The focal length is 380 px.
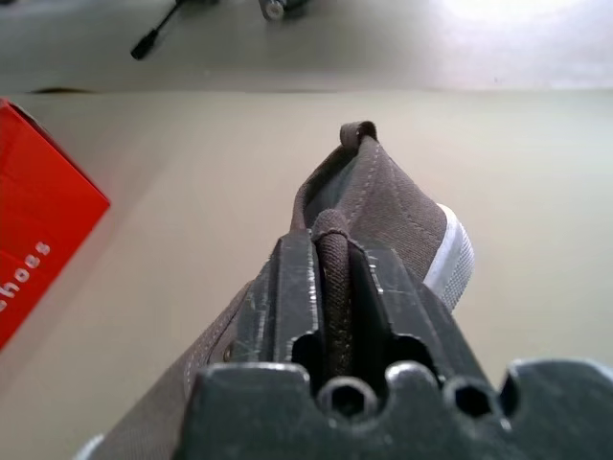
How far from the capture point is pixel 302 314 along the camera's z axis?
0.061 meters

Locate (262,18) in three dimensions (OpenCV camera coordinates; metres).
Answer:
(-0.035, -0.191, 0.340)

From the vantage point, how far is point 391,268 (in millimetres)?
73

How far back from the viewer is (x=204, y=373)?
5.1 centimetres

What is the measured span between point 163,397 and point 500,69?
0.262 meters

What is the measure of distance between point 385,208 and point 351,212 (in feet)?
0.040

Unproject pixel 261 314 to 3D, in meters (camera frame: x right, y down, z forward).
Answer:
(-0.007, 0.014, 0.064)

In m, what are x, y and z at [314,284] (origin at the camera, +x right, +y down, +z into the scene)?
(0.002, 0.010, 0.068)

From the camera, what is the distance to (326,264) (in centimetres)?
7.9

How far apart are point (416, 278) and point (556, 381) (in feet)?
0.091

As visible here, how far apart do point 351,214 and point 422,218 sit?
2.5cm

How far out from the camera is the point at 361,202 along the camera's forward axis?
4.64 inches

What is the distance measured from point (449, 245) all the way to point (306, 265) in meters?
0.066

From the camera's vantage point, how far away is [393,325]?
0.060 metres

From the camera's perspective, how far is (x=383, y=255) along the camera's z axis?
77 mm

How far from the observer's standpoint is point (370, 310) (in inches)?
2.59

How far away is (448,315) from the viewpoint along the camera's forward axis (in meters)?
0.064

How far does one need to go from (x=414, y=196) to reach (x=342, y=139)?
0.037 metres
